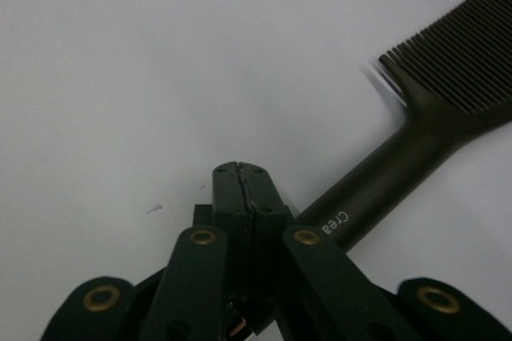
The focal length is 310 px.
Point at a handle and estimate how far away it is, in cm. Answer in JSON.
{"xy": [346, 212], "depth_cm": 8.9}
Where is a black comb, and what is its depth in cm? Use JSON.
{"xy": [450, 67], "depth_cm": 12.6}
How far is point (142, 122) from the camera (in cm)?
12.1
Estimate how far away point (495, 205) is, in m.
0.116
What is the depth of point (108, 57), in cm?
12.8
